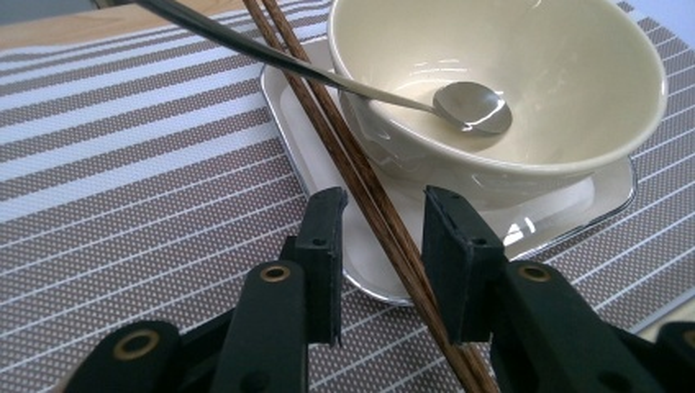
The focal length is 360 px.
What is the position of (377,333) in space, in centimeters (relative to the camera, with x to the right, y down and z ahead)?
(1.1, 5.4, 13.9)

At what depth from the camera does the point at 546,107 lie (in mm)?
172

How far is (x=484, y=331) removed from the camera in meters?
0.076

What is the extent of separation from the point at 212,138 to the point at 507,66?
156 millimetres

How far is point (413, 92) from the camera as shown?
184mm

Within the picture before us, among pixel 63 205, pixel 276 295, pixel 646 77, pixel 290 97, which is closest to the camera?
pixel 276 295

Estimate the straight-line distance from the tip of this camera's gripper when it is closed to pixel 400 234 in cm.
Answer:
1.3

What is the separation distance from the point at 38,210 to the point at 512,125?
0.227m

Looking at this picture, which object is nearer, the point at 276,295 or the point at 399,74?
the point at 276,295

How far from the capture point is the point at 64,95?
0.625 feet

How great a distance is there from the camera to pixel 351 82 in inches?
4.14

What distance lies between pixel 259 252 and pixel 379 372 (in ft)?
0.223

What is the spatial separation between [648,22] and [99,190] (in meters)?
0.374

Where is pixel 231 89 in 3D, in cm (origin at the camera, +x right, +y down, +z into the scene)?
(-6.6, -6.1, 20.0)

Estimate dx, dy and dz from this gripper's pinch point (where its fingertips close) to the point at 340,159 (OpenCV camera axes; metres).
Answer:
(-0.013, -0.024, 0.043)

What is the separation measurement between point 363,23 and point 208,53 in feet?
0.368

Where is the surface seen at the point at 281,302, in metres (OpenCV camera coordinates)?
(-0.012, 0.019, 0.062)

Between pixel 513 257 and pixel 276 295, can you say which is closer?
pixel 276 295

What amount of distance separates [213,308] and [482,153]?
14.3cm

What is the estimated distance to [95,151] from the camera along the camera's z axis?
0.174m

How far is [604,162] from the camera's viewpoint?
0.338 ft

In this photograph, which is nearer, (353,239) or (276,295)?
(276,295)

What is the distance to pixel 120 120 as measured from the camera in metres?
0.184

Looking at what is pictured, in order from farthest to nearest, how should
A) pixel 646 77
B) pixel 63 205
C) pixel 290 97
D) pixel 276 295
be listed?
pixel 290 97 > pixel 63 205 > pixel 646 77 > pixel 276 295

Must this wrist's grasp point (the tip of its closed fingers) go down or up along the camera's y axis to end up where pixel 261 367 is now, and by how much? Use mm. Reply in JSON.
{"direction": "down", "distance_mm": 17}

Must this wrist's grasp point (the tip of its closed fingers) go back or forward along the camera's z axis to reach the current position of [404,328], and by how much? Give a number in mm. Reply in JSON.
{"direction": "forward", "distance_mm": 27}

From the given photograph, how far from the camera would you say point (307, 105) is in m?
0.175
